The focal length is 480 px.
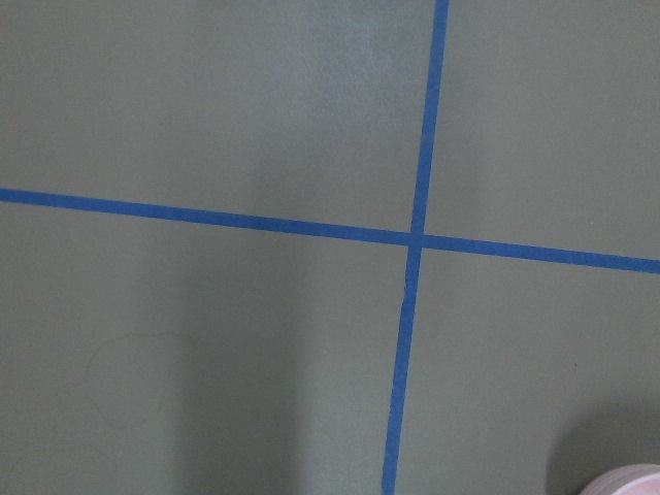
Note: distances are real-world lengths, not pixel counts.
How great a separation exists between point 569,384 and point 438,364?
9.6cm

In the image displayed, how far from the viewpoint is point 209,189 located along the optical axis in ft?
1.168

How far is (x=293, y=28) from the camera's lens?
1.185 ft

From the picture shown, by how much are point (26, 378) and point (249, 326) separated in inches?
6.66

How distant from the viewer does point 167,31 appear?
362 millimetres

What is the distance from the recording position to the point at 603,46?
1.175ft

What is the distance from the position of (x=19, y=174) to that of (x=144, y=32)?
0.144 m

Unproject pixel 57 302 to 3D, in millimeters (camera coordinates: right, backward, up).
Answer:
(-203, -353, -42)

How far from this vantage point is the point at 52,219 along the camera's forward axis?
0.356m

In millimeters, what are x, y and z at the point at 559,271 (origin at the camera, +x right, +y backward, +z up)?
(169, -351, -19)

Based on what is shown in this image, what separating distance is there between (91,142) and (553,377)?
1.263 feet

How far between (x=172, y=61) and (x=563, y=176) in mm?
306

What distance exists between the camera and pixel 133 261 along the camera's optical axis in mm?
354

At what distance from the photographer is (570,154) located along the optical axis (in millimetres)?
355

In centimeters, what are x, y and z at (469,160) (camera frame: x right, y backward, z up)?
(10.4, -35.5, 6.4)

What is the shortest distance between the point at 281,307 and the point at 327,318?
0.035m

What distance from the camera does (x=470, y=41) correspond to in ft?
1.179

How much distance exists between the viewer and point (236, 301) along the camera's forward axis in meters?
0.352
